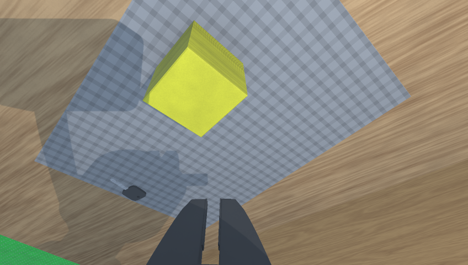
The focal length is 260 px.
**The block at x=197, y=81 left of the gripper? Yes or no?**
Yes

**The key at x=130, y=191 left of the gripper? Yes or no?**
Yes

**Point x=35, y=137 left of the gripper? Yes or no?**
Yes

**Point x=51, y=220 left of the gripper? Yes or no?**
Yes

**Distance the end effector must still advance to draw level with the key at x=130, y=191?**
14.5 centimeters

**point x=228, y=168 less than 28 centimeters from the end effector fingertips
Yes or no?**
Yes

